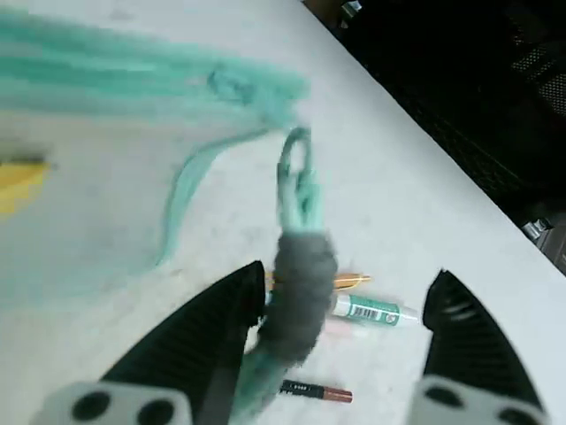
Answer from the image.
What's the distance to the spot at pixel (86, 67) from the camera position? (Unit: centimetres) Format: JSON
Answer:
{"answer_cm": 36.7}
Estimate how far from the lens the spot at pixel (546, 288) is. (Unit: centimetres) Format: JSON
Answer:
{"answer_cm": 47.3}
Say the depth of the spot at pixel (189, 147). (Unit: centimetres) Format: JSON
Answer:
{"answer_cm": 36.9}
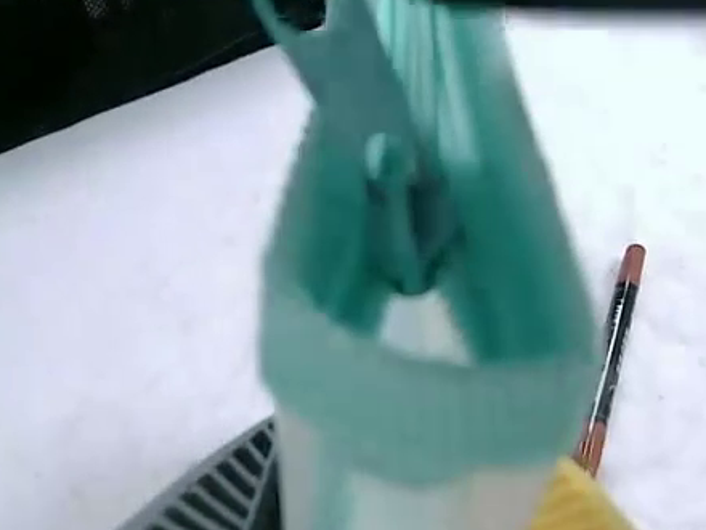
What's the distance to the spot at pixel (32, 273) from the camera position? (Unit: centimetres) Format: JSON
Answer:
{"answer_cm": 39.4}
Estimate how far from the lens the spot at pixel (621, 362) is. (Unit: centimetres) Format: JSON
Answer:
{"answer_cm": 31.2}
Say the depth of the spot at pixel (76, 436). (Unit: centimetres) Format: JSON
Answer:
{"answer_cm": 31.6}
